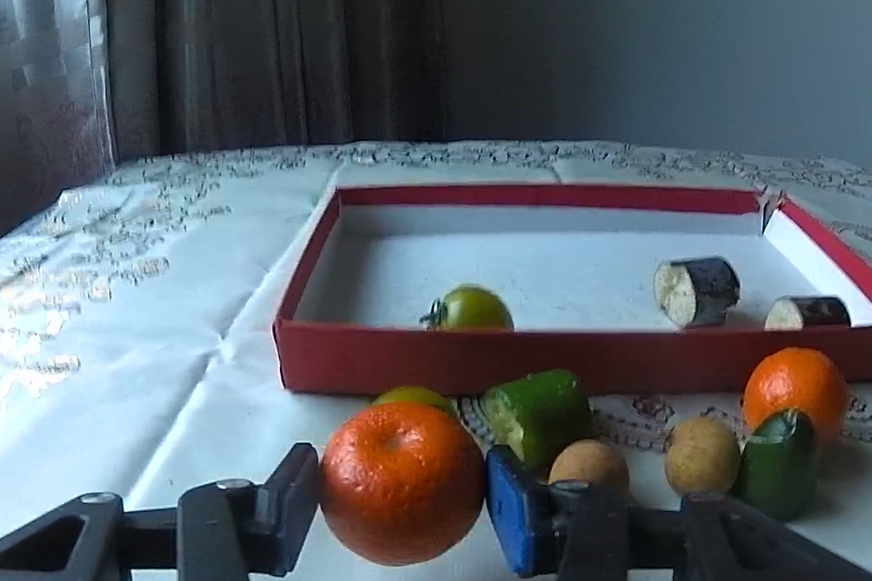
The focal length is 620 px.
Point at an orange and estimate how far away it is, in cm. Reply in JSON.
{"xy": [405, 471], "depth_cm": 12.8}
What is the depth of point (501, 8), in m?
1.206
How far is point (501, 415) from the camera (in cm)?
21.3
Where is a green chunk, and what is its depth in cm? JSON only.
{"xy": [538, 415], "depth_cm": 20.5}
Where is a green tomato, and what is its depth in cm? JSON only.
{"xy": [469, 307], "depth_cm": 25.8}
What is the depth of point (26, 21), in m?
0.630
